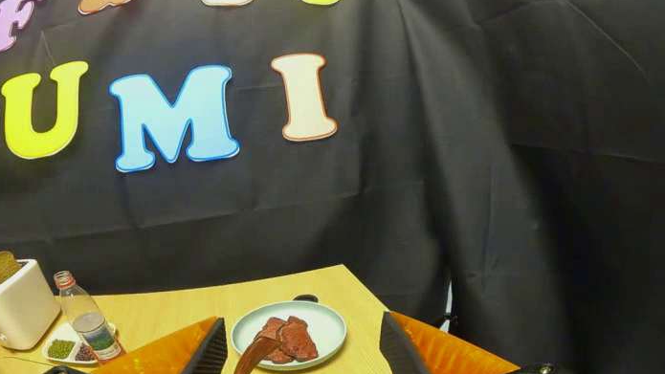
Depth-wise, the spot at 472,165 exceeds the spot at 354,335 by 0.251 m.
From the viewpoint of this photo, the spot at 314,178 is 0.904 m away.
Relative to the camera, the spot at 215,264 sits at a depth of 0.823 m.
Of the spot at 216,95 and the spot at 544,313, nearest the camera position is the spot at 544,313.
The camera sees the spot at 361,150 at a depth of 0.945 m.
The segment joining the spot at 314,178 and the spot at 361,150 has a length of 0.178 m.
